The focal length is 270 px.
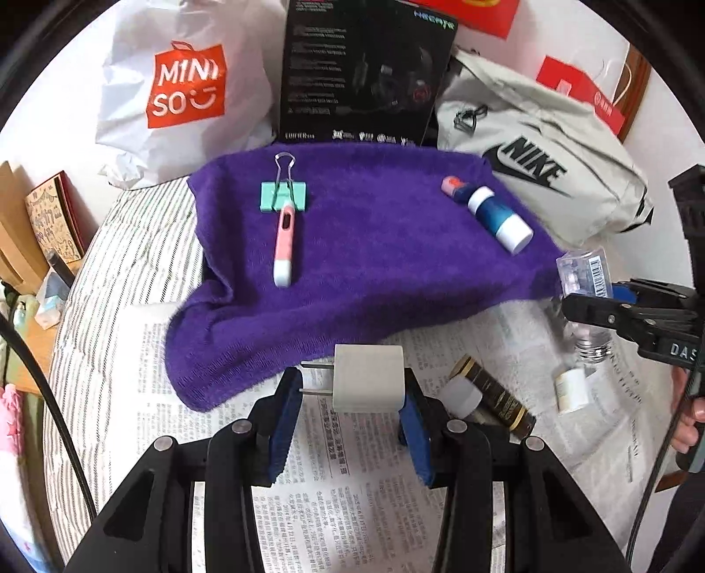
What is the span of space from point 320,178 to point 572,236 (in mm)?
362

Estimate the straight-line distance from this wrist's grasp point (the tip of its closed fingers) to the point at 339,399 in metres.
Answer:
0.032

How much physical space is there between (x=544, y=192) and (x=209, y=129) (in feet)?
1.379

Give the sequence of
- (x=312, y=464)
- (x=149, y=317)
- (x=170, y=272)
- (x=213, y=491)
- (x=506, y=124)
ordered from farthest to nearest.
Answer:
(x=506, y=124) > (x=170, y=272) > (x=149, y=317) > (x=312, y=464) > (x=213, y=491)

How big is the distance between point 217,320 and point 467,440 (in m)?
0.126

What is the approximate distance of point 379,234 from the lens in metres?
0.228

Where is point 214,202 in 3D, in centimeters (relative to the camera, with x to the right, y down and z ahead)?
(-10.7, -8.4, 18.8)

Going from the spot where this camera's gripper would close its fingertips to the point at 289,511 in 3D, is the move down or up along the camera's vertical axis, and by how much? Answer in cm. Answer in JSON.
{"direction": "down", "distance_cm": 7.6}

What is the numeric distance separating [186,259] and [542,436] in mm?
319

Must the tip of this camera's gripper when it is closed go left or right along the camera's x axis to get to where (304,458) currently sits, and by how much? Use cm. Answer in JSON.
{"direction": "left", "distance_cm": 2.4}

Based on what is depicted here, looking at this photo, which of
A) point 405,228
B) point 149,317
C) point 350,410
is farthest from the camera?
point 405,228

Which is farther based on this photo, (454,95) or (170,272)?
(454,95)

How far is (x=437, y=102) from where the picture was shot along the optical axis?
0.298m

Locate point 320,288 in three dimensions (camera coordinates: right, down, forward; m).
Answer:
(-0.019, -0.012, 0.189)

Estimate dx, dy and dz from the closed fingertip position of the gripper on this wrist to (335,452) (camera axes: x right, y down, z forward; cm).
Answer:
(-0.7, 4.8, 0.6)

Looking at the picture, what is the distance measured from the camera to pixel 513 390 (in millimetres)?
169

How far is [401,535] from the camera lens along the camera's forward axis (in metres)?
0.109

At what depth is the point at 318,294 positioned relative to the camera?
0.186m

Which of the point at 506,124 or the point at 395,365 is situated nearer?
the point at 395,365

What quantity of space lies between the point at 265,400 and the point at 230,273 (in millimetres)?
101

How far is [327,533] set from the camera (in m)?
0.108

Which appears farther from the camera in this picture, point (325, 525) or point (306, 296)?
point (306, 296)

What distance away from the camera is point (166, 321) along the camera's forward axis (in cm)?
15.9

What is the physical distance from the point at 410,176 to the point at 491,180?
0.110m

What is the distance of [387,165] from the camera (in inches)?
11.07

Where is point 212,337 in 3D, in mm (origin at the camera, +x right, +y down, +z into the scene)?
(-69, 16, 126)

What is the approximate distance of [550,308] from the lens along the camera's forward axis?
218 mm
